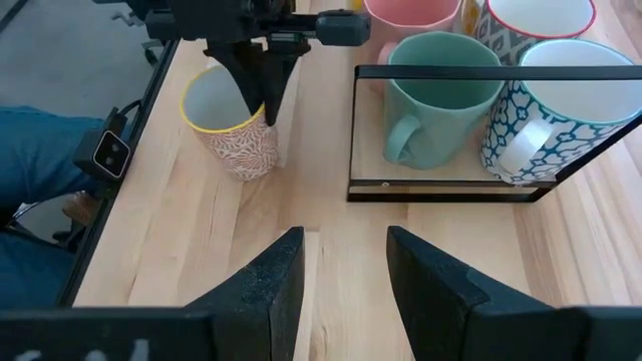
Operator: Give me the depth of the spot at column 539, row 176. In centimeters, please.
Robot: 28.6 centimeters
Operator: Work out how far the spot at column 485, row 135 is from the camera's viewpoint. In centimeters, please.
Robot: 29.6 centimeters
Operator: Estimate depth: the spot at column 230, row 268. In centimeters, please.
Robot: 33.2 centimeters
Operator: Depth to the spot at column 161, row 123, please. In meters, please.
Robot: 0.425 meters
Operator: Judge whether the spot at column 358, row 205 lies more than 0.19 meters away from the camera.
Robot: Yes
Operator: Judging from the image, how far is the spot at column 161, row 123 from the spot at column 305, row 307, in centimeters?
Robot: 29.9 centimeters
